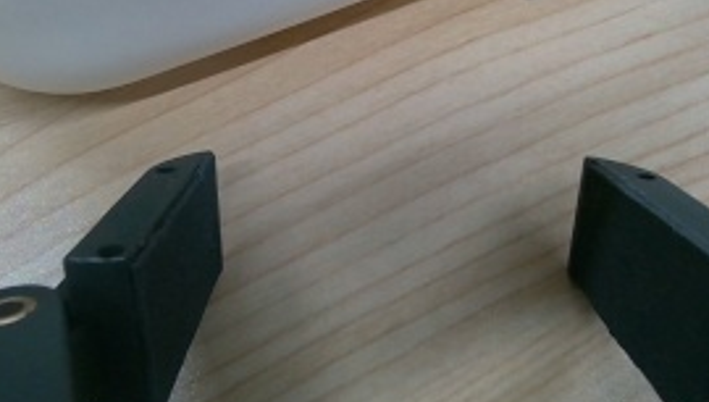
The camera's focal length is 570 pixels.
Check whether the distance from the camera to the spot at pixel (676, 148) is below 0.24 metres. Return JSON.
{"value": true}

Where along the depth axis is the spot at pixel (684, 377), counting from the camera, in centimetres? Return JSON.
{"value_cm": 7.2}

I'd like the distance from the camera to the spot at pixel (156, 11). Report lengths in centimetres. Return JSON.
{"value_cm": 10.6}

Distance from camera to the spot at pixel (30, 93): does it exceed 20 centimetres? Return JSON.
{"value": false}

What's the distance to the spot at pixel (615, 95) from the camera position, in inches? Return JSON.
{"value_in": 5.0}

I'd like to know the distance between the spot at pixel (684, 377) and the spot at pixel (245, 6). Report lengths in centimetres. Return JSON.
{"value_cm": 9.8}

